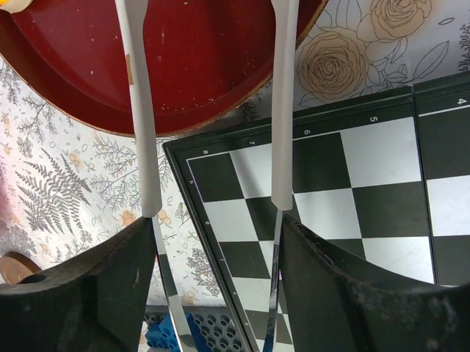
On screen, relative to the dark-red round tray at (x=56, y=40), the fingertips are lower.
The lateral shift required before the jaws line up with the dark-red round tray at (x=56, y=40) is 13.0 cm left.
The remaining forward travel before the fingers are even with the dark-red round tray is 16.8 cm.
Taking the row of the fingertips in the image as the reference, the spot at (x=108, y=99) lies above it.
